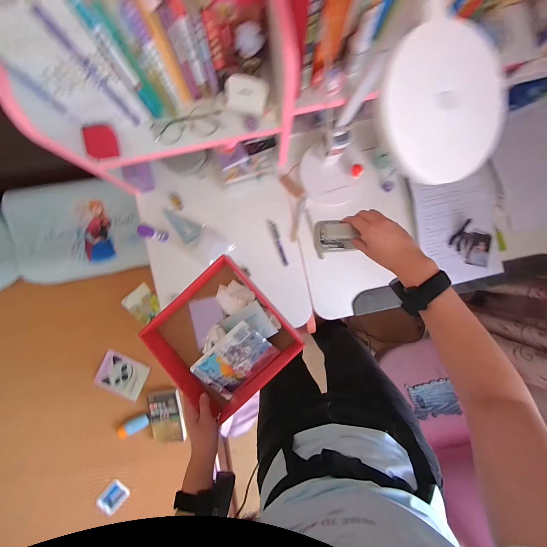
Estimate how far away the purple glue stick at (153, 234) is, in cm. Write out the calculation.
Edges: (136, 228), (168, 239)
Actual size ≈ 8.4 cm
Apparent size = √((168 - 136)² + (239 - 228)²) = 34 px
Focal length ≈ 260 px
Depth = focal length · actual size / apparent size = 260 · 8.4 / 34 = 64.2 cm
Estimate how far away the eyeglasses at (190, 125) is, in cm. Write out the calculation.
Edges: (151, 128), (221, 112)
Actual size ≈ 14.2 cm
Apparent size = √((221 - 151)² + (128 - 112)²) = 72 px
Depth = focal length · actual size / apparent size = 260 · 14.2 / 72 = 51.3 cm
